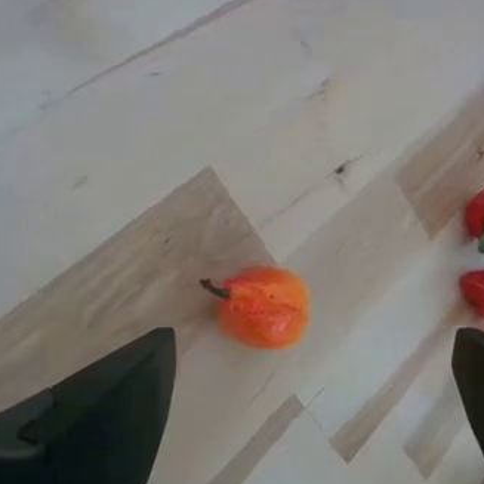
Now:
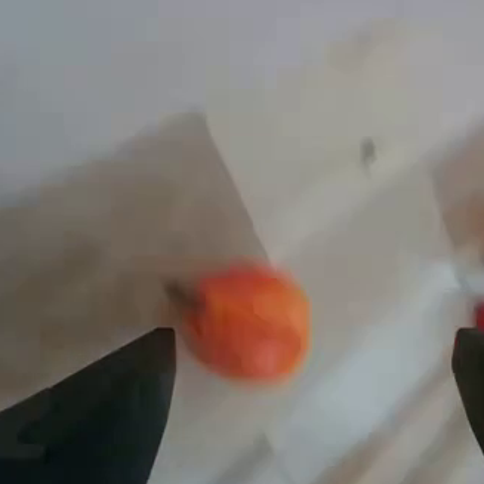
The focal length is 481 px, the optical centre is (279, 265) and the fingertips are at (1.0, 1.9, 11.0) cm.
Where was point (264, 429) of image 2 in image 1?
[291, 388]
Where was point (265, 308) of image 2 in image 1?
[273, 294]
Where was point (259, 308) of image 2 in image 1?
[269, 295]
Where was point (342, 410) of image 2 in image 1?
[355, 371]
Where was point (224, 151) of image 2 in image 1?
[231, 190]
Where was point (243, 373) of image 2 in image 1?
[265, 344]
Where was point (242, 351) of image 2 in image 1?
[261, 328]
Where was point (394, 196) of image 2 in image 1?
[368, 200]
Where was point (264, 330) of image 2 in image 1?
[275, 311]
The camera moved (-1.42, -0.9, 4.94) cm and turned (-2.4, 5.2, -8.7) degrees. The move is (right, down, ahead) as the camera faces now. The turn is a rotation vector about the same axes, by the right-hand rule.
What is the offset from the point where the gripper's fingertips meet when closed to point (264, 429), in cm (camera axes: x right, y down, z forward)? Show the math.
Match in image 1: (291, 388)
Lens distortion: small
Without the rotation = (291, 388) rotated by (2.4, -5.2, 8.7) degrees = (230, 364)
Parallax in y = 364 - 429 = -65 px
Pixels from centre = 364 - 265 = 99 px
Depth = (focal length × move down - pixels from centre × move ahead) / parallax = (481 × (-0.9) - 99 × 4.94) / (-65) = (-432.9 - 489.06) / (-65) = -921.96 / (-65) = 14.2 cm
Right of the camera = (x - centre x) × depth / focal length = (264 - 279) × 14.2 / 481 = -0.4 cm
Down from the camera = (y - centre y) × depth / focal length = (429 - 265) × 14.2 / 481 = 4.8 cm
Offset = (right, down, depth) - fingertips = (-0.4, 4.8, 14.2) - (1.0, 1.9, 11.0) = (-1.4, 2.9, 3.2) cm
Between the fingers? no
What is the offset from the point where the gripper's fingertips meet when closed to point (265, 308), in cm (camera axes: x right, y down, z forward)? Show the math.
Match in image 1: (273, 294)
Lens distortion: small
Without the rotation = (273, 294) rotated by (2.4, -5.2, 8.7) degrees = (227, 269)
Parallax in y = 269 - 308 = -39 px
Pixels from centre = 269 - 265 = 4 px
Depth = (focal length × move down - pixels from centre × move ahead) / parallax = (481 × (-0.9) - 4 × 4.94) / (-39) = (-432.9 - 19.76) / (-39) = -452.66 / (-39) = 11.6 cm
Right of the camera = (x - centre x) × depth / focal length = (265 - 279) × 11.6 / 481 = -0.3 cm
Down from the camera = (y - centre y) × depth / focal length = (308 - 265) × 11.6 / 481 = 1.0 cm
Offset = (right, down, depth) - fingertips = (-0.3, 1.0, 11.6) - (1.0, 1.9, 11.0) = (-1.3, -0.9, 0.6) cm
Between the fingers? maybe
